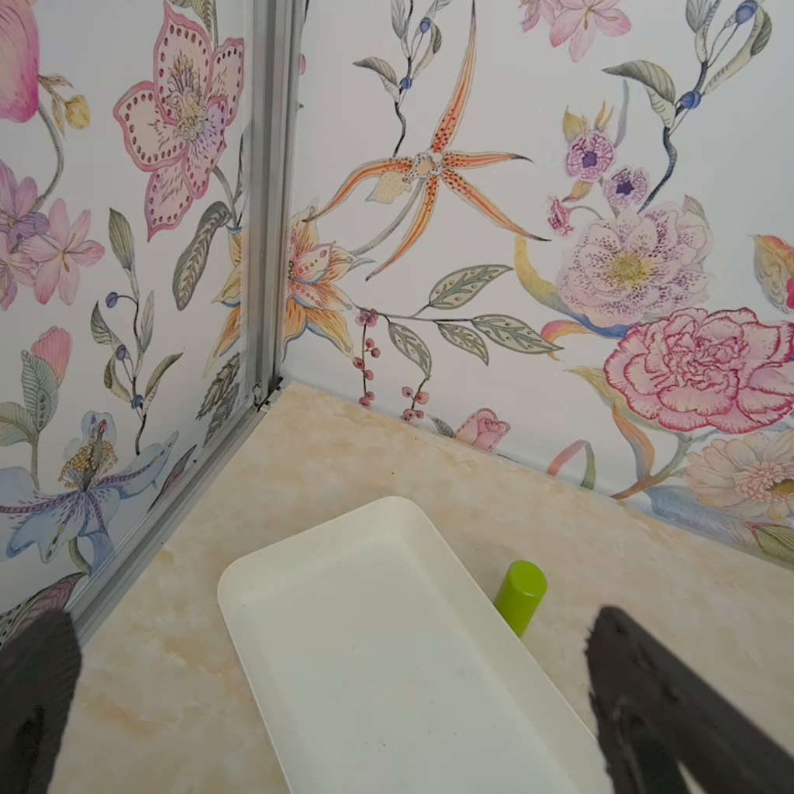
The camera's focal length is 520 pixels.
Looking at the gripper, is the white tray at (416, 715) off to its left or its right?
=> right
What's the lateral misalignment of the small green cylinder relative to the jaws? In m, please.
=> 0.146 meters right
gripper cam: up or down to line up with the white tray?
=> down
